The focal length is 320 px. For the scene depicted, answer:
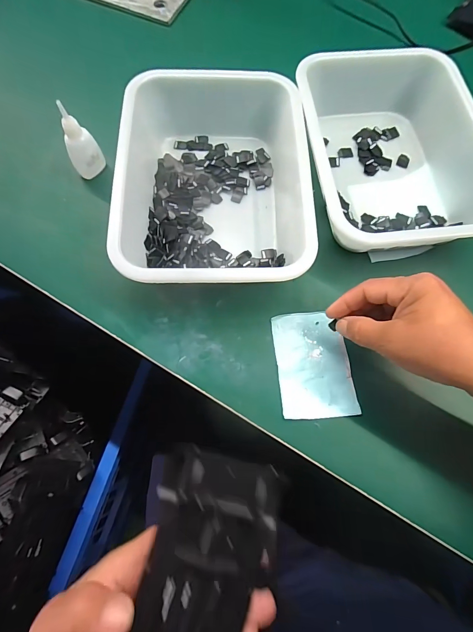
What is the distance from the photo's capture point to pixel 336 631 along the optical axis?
0.826 ft

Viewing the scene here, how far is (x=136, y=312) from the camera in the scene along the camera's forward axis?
1.063ft

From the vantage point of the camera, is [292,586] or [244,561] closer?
[244,561]

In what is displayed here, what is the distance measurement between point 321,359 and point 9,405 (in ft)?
1.497

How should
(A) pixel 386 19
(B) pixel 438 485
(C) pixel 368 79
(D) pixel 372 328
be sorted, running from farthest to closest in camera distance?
(A) pixel 386 19 > (C) pixel 368 79 > (B) pixel 438 485 > (D) pixel 372 328

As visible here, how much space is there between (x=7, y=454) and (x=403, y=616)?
501 millimetres

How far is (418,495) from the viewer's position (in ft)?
0.934

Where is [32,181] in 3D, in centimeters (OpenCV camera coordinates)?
(-24.1, -15.8, 38.0)

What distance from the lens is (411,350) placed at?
0.226m

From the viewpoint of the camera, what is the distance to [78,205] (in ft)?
1.206

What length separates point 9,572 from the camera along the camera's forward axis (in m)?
0.412

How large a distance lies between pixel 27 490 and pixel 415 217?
61.0 cm

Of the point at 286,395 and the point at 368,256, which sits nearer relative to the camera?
the point at 286,395

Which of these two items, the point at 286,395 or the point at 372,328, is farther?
the point at 286,395

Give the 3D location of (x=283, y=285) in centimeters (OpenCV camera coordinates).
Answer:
(4.9, -3.2, 33.9)

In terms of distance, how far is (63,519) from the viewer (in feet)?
1.609

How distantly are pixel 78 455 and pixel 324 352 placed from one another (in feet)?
1.521

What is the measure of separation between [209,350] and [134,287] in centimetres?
10.2

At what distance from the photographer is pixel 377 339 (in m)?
0.244

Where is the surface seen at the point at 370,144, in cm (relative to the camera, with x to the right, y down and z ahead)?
(16.6, -21.2, 39.9)

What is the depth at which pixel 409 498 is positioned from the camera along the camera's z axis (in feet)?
0.927

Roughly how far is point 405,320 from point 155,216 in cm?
26.6

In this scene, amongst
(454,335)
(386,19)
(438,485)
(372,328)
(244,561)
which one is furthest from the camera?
(386,19)
